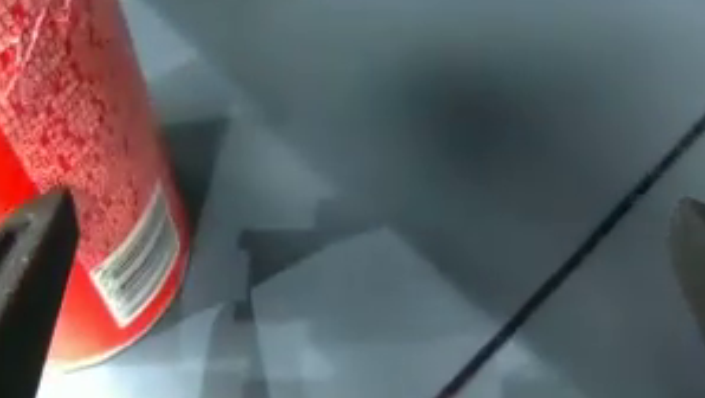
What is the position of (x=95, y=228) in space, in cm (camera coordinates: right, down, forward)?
(-4.9, 0.6, 14.4)

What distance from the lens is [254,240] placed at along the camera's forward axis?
21.8 centimetres

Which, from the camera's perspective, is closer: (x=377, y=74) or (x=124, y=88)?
(x=124, y=88)

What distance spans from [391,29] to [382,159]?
0.05 metres

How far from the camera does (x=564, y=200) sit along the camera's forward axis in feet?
0.78

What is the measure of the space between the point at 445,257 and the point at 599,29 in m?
0.10

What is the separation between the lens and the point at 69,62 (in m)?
0.11

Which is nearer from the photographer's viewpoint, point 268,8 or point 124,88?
point 124,88

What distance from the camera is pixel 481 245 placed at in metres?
0.23

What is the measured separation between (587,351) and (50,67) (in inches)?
6.44

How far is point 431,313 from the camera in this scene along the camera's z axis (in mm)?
214

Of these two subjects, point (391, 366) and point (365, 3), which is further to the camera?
point (365, 3)

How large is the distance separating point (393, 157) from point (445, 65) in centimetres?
4.0

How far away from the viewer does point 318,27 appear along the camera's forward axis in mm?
255

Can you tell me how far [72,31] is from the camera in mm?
109

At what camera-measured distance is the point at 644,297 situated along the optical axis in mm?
225

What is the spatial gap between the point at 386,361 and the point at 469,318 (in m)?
0.03

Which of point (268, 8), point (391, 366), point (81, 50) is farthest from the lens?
point (268, 8)

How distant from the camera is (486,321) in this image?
216 mm

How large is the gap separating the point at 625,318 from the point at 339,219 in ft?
0.28

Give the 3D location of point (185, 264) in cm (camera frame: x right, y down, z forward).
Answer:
(-4.6, 1.8, 20.9)

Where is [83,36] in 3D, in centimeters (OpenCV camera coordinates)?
(-4.0, -2.4, 11.3)

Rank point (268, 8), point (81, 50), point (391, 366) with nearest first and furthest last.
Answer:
point (81, 50), point (391, 366), point (268, 8)
